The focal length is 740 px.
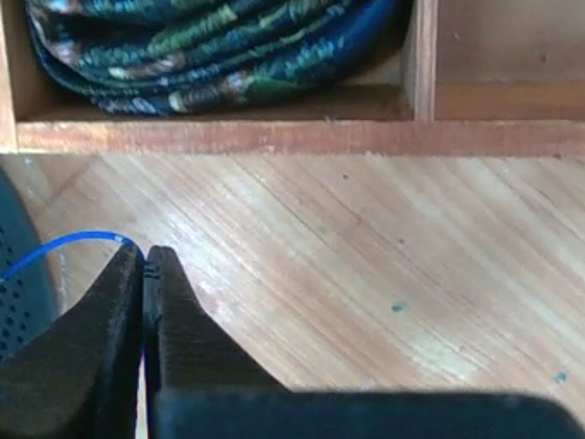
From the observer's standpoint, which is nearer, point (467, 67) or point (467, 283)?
point (467, 67)

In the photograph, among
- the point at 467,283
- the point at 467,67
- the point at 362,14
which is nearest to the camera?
the point at 362,14

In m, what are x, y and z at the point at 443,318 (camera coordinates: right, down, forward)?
(0.039, 0.026, 0.207)

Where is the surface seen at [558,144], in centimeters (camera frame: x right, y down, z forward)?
(4.7, -1.4, 14.2)

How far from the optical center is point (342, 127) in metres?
0.143

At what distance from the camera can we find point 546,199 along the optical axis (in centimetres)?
19.5

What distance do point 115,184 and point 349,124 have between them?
84mm

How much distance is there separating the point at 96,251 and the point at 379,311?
81mm

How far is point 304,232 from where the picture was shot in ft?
0.662

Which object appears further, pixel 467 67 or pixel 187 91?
pixel 467 67

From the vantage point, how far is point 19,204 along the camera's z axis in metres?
0.203

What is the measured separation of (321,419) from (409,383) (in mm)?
187

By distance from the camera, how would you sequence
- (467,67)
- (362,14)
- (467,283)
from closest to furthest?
(362,14)
(467,67)
(467,283)

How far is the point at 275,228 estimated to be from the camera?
20.2 centimetres

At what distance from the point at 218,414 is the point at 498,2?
6.36 inches

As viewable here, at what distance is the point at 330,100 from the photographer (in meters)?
0.150

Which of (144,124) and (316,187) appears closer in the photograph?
(144,124)

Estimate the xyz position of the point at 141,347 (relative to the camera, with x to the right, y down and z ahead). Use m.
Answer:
(-0.020, 0.017, 0.097)

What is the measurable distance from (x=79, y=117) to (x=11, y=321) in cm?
9.4

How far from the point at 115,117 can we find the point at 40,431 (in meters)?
0.115

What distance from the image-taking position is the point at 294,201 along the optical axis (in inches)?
7.85

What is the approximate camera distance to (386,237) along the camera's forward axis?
20.1 cm

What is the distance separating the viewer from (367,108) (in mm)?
146
